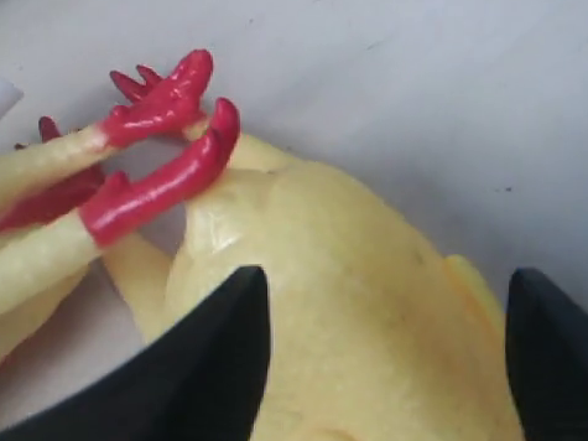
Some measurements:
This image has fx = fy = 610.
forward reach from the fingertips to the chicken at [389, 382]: 0.9 inches
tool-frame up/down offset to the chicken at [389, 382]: 1.5 inches down
